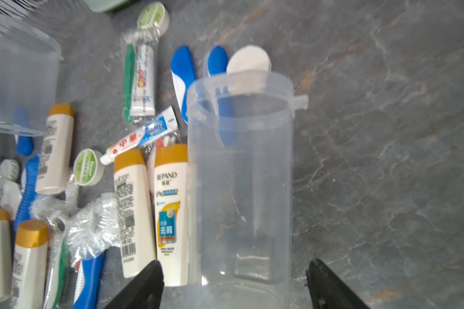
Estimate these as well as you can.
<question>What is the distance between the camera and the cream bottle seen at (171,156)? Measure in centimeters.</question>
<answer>It's roughly 18.3 centimeters from the lens.</answer>
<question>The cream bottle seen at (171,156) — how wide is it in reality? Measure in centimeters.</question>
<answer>Probably around 3.1 centimeters.</answer>
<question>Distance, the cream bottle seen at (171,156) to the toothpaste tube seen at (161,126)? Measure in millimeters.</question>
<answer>Best guess: 52 millimeters.</answer>
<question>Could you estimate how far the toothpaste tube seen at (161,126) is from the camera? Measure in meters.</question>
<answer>Maybe 0.216 meters.</answer>
